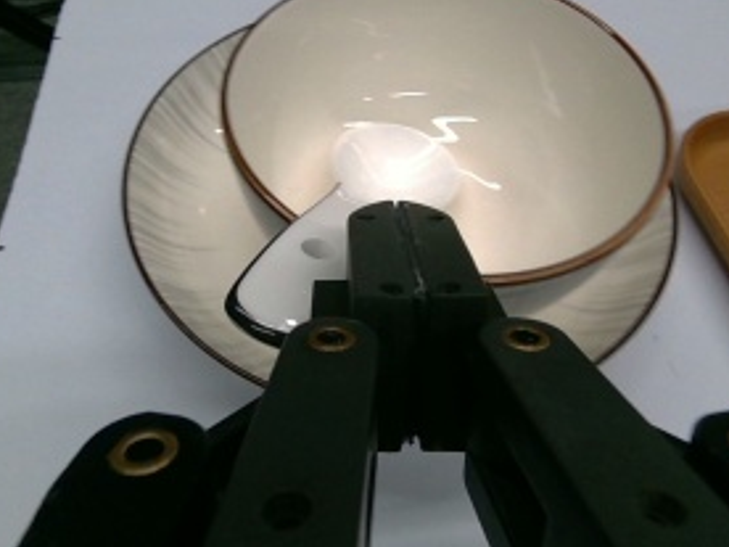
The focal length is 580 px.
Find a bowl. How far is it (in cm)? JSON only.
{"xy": [447, 51], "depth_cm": 18.8}
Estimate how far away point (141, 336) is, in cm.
18.4
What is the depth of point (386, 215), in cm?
12.0
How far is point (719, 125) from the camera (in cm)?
23.1
